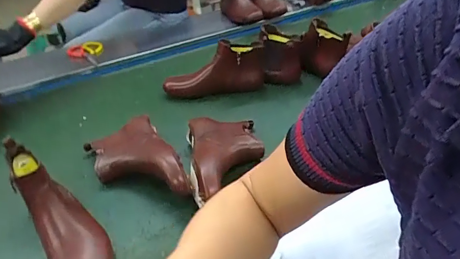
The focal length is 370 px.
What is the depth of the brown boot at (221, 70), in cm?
96.3
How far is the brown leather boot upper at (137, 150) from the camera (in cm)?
73.9
